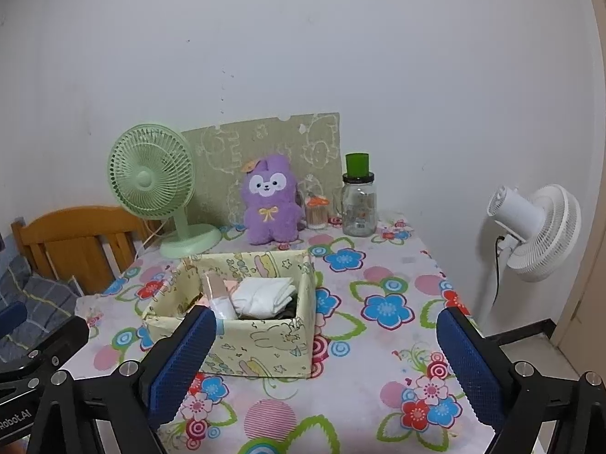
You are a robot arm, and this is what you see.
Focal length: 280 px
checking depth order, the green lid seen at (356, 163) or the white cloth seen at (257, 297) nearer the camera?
The nearer one is the white cloth.
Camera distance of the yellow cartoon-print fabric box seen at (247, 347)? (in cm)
The camera is 27.8cm from the yellow cartoon-print fabric box seen at (247, 347).
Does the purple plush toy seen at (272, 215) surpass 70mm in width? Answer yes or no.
yes
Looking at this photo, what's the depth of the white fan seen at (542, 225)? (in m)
0.584m from the camera.
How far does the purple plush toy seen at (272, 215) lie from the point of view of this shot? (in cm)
It's 63.1cm away.
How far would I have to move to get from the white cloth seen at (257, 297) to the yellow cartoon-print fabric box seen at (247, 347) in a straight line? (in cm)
It comes to 6.5cm.
